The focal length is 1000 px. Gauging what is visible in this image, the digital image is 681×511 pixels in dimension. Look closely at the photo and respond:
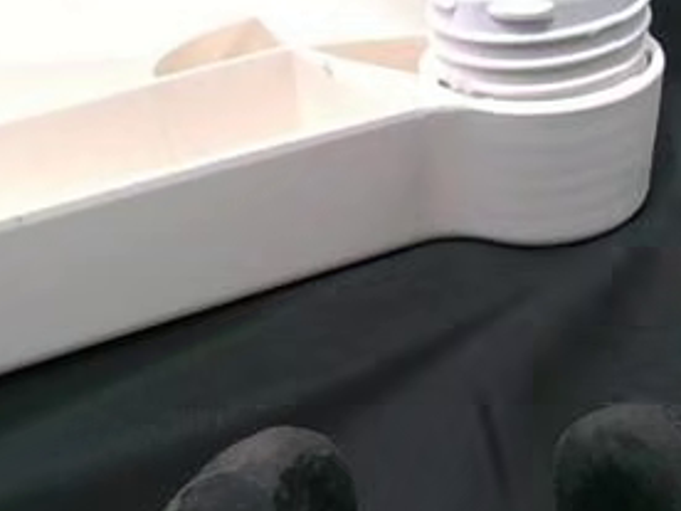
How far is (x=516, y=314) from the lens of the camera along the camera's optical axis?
20.5cm

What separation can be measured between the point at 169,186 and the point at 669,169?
12.3cm

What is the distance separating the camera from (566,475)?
0.325ft

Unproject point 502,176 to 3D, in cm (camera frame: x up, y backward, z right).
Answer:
(1.6, -21.2, 3.4)

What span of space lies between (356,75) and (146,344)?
0.085 meters

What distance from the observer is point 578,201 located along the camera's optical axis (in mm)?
213

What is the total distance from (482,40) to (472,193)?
1.24 inches

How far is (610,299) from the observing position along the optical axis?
20.7 centimetres

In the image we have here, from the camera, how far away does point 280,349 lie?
204 millimetres

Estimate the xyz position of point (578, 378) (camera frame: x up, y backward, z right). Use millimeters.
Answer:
(-24, -188, 45)

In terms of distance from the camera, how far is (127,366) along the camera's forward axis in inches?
8.07

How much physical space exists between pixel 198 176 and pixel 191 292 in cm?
2.7

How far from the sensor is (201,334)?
210 mm

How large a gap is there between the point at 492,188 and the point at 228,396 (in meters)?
0.071

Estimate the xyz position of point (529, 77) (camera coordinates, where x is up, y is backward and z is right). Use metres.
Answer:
(0.036, -0.207, 0.039)

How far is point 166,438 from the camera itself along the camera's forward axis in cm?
18.9

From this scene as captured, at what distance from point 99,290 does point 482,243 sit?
3.32 inches

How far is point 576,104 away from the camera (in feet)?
0.669
